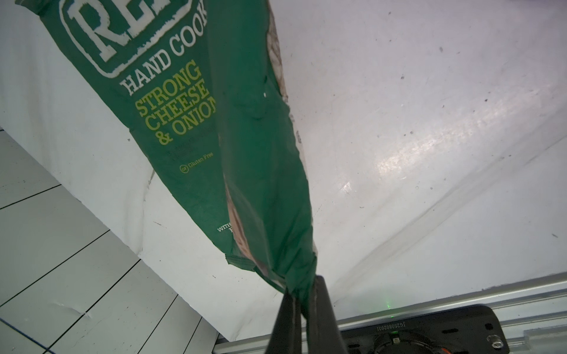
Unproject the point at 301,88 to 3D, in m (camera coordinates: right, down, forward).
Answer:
(0.008, -0.060, 0.144)

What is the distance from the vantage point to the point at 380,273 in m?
0.211

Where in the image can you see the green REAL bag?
(245, 153)

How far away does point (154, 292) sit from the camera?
1.041ft

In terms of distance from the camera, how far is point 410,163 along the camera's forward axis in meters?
0.155

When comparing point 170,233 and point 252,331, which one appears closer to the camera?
point 170,233

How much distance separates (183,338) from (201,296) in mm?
126

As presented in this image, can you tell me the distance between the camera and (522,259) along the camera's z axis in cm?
17.6

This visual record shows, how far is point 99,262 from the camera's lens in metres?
0.295

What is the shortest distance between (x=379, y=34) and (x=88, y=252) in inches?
16.91

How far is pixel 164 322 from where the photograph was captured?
329mm

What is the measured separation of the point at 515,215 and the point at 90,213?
436 millimetres

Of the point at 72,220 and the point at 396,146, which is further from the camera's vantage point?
the point at 72,220

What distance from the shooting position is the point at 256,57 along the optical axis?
0.068 m

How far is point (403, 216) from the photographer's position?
176 millimetres

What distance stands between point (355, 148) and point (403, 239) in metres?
0.099

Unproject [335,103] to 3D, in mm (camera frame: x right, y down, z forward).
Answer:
(33, -50, 145)

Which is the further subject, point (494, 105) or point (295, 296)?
point (494, 105)
